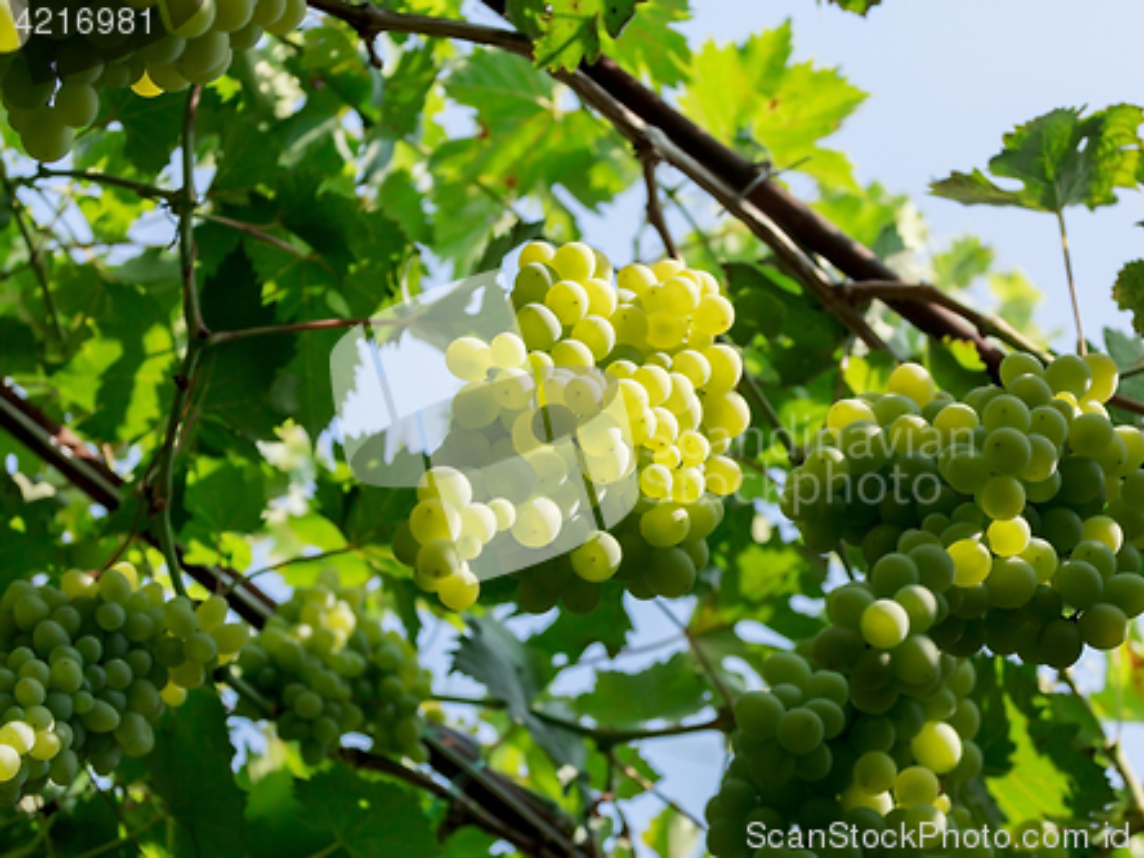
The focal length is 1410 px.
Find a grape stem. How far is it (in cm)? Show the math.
Position in the image: (194, 346)
Edges: (179, 593), (199, 88)
Apparent size = √((199 - 179)² + (593 - 88)²) = 505 px
Physical size ≈ 21.0 cm
Distance from the camera = focal length × physical size / apparent size = 1410 × 21.0 / 505 = 58.6 cm
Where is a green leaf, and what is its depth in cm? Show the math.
Position in the image: (1062, 163)
Edges: (931, 191), (1142, 143)
Apparent size = √((1142 - 931)² + (191 - 143)²) = 216 px
Physical size ≈ 9.5 cm
Distance from the camera = focal length × physical size / apparent size = 1410 × 9.5 / 216 = 62.0 cm
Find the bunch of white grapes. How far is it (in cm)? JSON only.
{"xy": [993, 503], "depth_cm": 48.4}
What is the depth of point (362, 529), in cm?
72.0
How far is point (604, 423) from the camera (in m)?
0.47
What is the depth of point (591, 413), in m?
0.47
